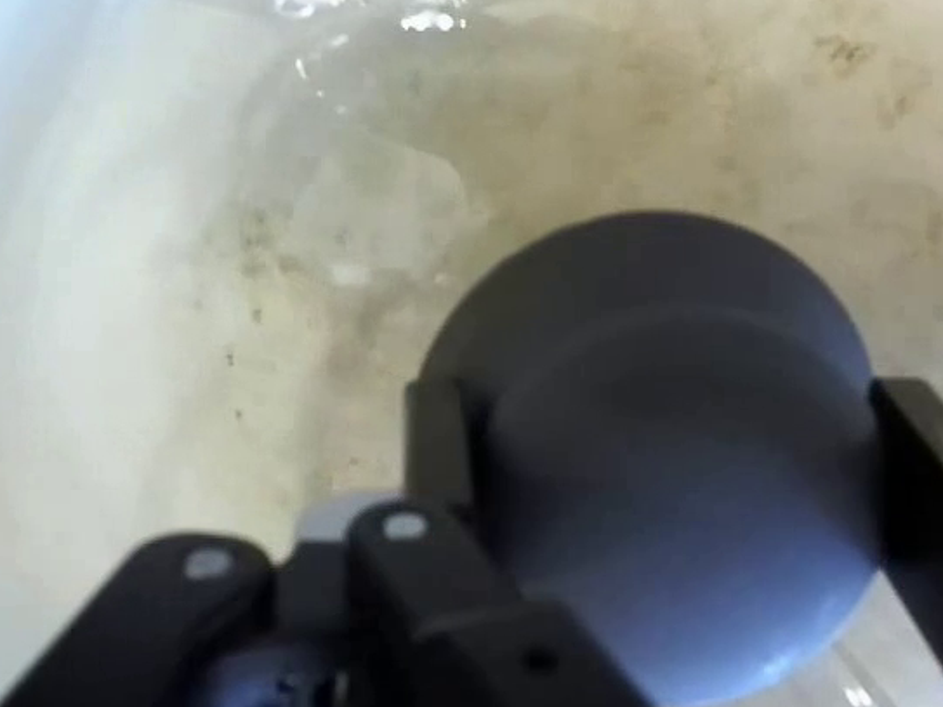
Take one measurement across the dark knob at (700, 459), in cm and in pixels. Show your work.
Actual size ≈ 6.2 cm
Edges: (487, 277), (862, 598)
Size in the image = √((862 - 487)² + (598 - 277)²) = 494 px
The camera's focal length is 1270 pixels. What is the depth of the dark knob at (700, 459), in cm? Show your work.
Depth = focal length × actual size / size in the image = 1270 × 6.2 / 494 = 15.9 cm
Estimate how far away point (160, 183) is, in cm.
26.2
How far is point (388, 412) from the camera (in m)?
0.280
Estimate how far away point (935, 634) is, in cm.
14.5
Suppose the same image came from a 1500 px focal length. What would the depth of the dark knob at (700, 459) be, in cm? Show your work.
Depth = focal length × actual size / size in the image = 1500 × 6.2 / 494 = 18.8 cm
